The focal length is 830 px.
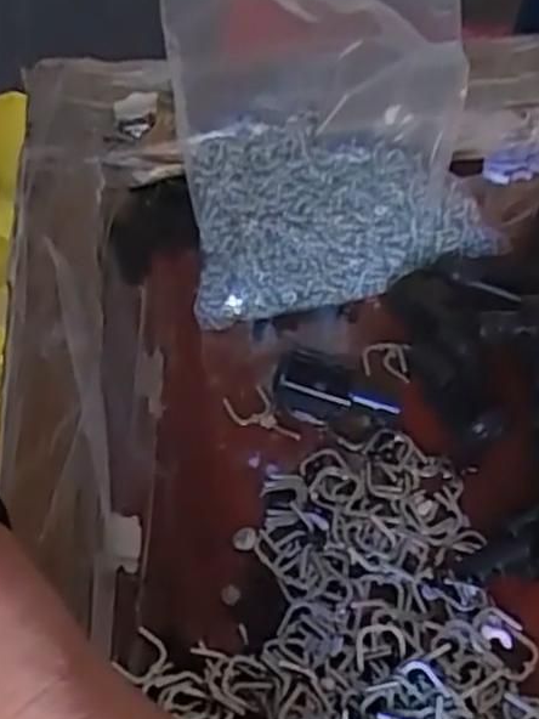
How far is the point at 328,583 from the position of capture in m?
0.314

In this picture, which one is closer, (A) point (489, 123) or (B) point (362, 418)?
(B) point (362, 418)

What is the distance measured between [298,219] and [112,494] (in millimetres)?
162

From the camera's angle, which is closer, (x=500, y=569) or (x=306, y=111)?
(x=500, y=569)

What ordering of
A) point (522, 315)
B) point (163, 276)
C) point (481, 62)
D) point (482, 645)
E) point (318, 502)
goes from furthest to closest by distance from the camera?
point (481, 62), point (163, 276), point (522, 315), point (318, 502), point (482, 645)

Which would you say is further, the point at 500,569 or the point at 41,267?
the point at 41,267

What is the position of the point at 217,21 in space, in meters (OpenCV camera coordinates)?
(-0.031, -0.197, 0.493)

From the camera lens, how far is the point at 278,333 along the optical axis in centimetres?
39.5

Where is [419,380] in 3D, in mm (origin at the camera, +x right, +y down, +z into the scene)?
(67, 10, 377)

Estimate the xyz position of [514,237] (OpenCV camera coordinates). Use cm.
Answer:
(12.5, -6.3, 43.9)

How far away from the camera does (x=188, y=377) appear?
0.378 m

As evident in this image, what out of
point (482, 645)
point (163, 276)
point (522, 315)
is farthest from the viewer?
point (163, 276)

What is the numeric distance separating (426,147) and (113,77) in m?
0.190

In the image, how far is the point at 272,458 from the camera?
0.353 metres

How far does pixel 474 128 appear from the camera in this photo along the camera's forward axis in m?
0.453

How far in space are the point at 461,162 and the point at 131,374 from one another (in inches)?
8.57

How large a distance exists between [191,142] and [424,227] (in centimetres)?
12.9

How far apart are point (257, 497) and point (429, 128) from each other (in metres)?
0.215

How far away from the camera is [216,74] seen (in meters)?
0.477

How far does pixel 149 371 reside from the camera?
1.232 ft

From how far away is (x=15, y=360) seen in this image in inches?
13.91

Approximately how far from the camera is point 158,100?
0.467 m

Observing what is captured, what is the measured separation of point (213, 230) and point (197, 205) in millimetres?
19
